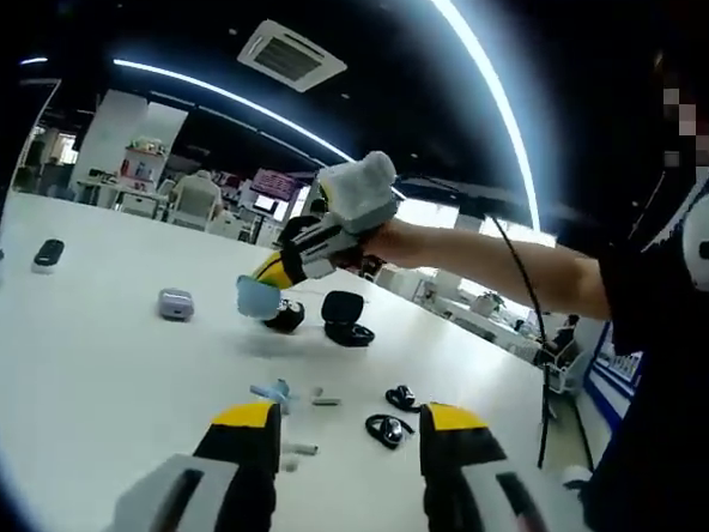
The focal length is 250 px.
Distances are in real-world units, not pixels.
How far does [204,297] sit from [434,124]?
317.4 cm

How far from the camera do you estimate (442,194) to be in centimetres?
503.1

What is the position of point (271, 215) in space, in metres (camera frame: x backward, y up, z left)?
(-3.194, 0.687, 1.099)

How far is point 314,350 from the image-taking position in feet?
1.04

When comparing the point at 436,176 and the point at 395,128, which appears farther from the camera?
the point at 436,176

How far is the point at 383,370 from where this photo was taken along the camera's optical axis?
0.33 meters

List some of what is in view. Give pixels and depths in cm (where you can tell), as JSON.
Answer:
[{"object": "white table", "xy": [105, 378]}, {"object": "light blue earbud case", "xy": [258, 297], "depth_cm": 26.3}, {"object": "open black earbud case", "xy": [345, 314], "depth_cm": 42.0}, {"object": "lilac case", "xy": [176, 303], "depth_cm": 23.5}]

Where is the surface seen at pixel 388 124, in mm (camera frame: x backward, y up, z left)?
(-3008, 1918, -463)

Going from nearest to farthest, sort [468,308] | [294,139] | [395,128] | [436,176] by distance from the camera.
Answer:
[468,308], [395,128], [436,176], [294,139]

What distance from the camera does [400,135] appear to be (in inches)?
127.34

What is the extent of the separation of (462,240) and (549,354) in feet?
10.29

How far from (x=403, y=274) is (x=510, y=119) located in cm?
385.1

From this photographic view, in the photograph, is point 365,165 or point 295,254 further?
point 295,254

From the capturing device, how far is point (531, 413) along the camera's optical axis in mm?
303

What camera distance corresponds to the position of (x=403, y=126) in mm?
2959

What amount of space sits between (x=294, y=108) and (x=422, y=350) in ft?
12.38

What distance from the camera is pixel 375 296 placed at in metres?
0.92

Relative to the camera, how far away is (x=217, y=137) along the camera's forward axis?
4.56 metres
